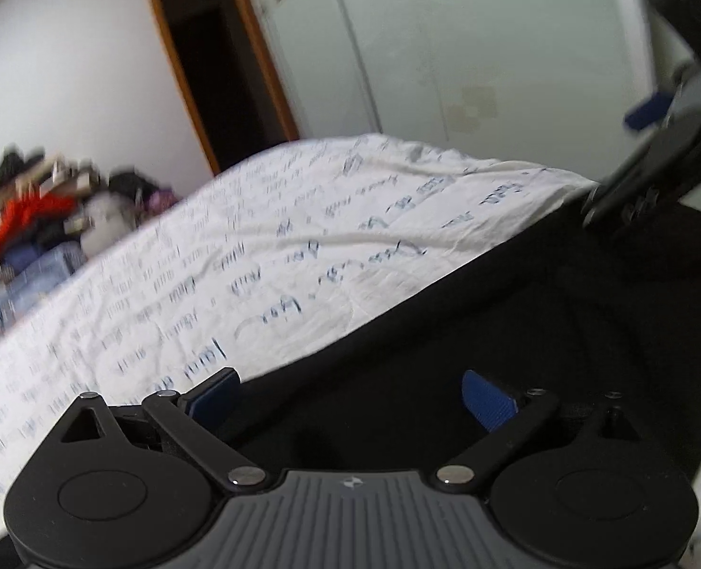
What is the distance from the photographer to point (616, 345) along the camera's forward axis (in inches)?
5.35

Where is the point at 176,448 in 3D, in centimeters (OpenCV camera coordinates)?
(-4.0, 3.8, 6.9)

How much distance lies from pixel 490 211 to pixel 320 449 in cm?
20.8

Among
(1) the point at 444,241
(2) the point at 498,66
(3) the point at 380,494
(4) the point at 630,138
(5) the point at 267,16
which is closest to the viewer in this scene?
(3) the point at 380,494

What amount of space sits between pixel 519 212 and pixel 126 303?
41.3 centimetres

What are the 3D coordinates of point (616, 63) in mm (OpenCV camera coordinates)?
(364, -306, 312)

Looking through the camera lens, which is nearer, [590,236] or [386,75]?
[590,236]

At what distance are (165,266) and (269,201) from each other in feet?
0.512

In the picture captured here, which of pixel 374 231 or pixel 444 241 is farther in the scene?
pixel 374 231

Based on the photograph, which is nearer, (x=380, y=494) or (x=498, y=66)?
(x=380, y=494)

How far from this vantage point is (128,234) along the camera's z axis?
187.3 centimetres

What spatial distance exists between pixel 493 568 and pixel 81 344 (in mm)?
427

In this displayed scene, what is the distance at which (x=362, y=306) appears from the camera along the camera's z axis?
0.731ft

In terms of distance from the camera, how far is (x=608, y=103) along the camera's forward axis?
36.4 centimetres

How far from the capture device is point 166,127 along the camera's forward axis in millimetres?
2167

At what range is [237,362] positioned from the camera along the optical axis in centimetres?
21.7

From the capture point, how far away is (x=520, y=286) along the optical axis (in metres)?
0.187

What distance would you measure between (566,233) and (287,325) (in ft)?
0.649

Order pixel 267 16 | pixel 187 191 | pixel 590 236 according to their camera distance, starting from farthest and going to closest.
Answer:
pixel 187 191
pixel 267 16
pixel 590 236

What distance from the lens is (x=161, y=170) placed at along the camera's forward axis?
89.13 inches

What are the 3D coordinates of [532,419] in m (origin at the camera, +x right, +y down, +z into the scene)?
(0.046, 0.034, 0.077)

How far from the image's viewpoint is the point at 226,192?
56.8 cm

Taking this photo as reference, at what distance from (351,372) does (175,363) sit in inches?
5.77
